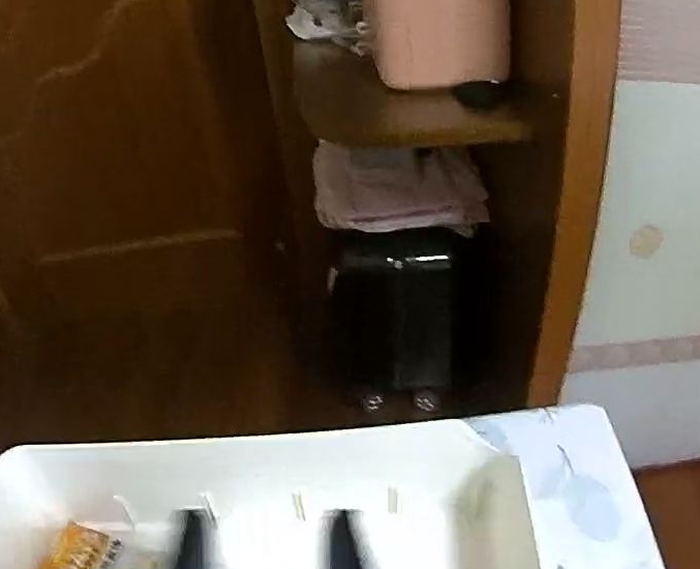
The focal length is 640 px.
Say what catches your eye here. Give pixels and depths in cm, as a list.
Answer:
- bin (501, 480): 33.5 cm

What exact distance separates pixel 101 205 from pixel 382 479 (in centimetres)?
124.1

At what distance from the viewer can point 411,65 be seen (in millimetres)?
782

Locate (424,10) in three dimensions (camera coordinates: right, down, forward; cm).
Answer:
(9.9, -34.0, 73.1)

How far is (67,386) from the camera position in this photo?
139.2cm

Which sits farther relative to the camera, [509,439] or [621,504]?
[509,439]

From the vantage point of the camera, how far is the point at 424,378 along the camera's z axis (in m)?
1.233

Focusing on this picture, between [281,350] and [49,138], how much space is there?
2.384 feet

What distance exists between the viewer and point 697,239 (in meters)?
0.781

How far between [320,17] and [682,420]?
95.8 centimetres

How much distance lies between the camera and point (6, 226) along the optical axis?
4.625ft

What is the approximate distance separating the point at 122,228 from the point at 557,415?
1.244m

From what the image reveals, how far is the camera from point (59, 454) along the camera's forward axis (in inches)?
13.51

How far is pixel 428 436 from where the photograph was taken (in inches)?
13.55

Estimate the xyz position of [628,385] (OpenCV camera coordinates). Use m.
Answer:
(0.460, 0.151, 0.958)

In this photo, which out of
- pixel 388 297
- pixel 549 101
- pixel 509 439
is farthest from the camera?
pixel 388 297

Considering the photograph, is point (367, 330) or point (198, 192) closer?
point (367, 330)

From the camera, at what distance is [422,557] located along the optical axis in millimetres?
363
